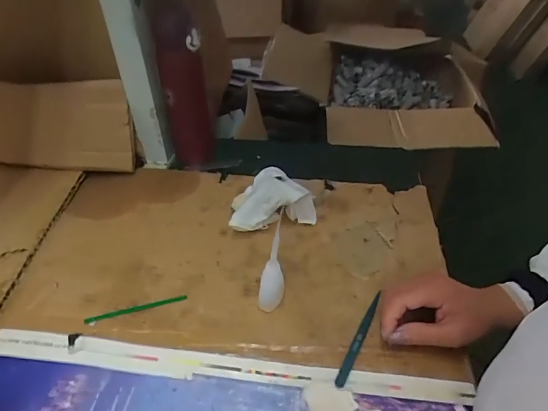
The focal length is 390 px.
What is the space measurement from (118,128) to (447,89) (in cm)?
154.2

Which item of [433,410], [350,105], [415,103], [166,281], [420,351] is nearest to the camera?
[433,410]

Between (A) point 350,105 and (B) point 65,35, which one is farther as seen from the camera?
(A) point 350,105

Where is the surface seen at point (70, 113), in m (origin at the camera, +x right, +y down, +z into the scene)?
(-0.291, -0.131, 0.563)

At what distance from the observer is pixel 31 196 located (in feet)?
1.899

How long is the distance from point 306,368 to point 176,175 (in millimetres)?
374

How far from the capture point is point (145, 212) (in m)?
0.548

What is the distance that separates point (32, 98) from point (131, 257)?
0.278 meters

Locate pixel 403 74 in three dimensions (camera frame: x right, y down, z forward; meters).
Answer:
(0.564, -0.568, 1.711)

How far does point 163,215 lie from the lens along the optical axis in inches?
21.38

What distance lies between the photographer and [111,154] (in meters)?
0.598

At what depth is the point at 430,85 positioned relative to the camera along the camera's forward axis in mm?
1728

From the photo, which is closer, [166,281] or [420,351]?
[420,351]

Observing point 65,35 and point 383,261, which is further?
point 65,35

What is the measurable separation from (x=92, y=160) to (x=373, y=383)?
1.626 ft

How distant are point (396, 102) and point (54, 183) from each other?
1.337m

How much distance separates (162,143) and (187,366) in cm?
37.9

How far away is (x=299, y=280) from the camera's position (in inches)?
18.35

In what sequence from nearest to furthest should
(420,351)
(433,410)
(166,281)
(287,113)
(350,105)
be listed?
(433,410)
(420,351)
(166,281)
(287,113)
(350,105)

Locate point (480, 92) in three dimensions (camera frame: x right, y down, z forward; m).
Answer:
(0.902, -0.496, 1.724)

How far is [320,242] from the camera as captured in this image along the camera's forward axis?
51.5 cm

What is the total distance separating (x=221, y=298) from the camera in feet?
1.454

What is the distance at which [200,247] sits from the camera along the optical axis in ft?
1.633
